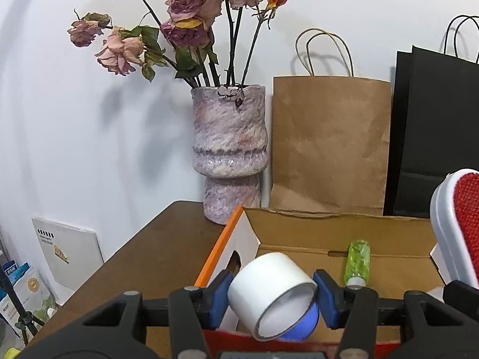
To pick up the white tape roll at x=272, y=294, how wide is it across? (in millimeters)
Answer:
40
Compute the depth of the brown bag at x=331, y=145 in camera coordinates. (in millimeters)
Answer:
442
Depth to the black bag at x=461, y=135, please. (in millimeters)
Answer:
351
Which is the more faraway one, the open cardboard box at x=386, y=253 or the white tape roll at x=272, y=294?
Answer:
open cardboard box
